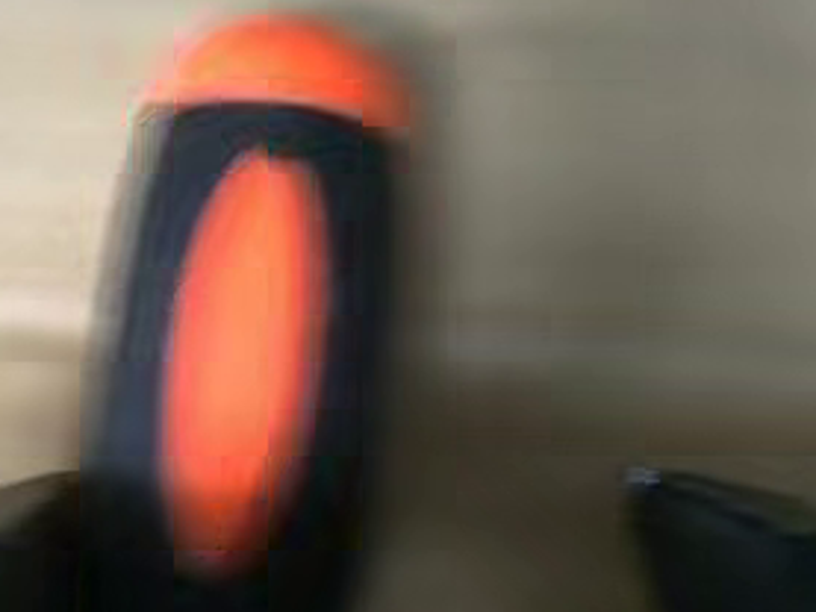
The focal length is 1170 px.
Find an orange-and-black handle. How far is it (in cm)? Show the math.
Pixel: (231, 431)
Edges: (83, 478), (367, 512)
Span in pixels = sqrt((367 - 83)^2 + (512 - 478)^2) = 286 px
Real span ≈ 2.5 cm
Distance = focal length * real span / span in pixels = 1170 * 2.5 / 286 = 10.2 cm
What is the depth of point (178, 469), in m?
0.096
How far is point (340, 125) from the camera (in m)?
0.103
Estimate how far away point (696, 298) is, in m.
0.116
